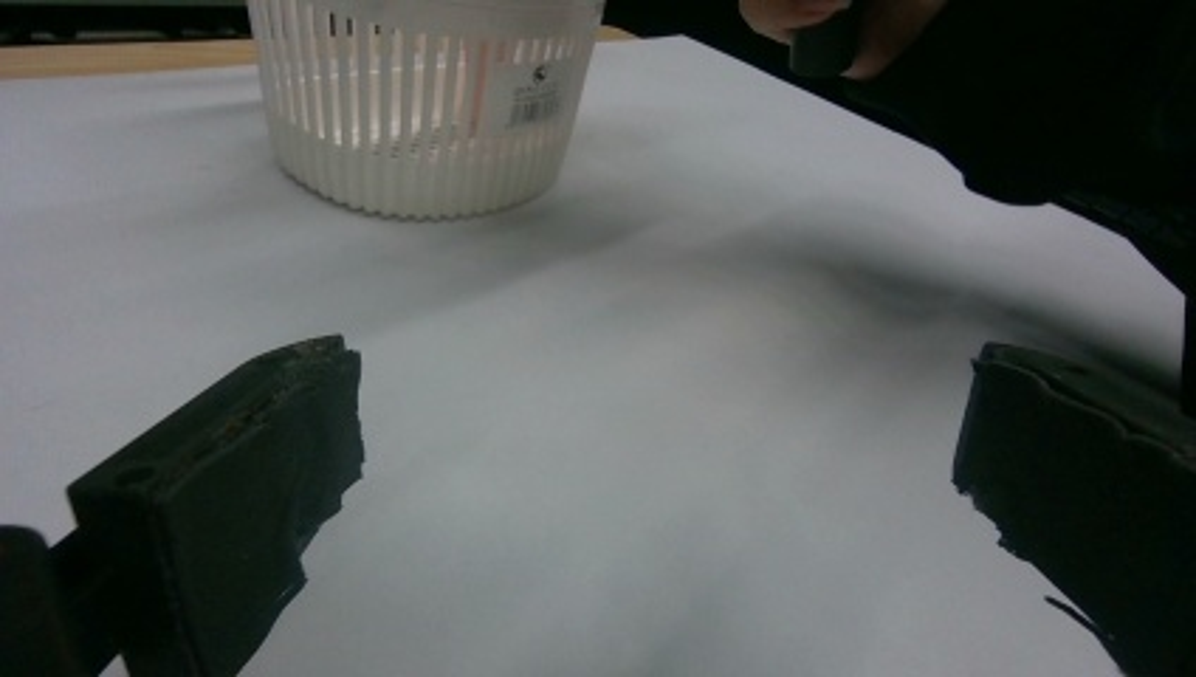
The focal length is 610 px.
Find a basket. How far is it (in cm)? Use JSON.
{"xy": [424, 114], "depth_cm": 24.0}
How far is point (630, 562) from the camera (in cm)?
17.3
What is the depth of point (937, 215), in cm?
43.1
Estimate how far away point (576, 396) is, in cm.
21.8
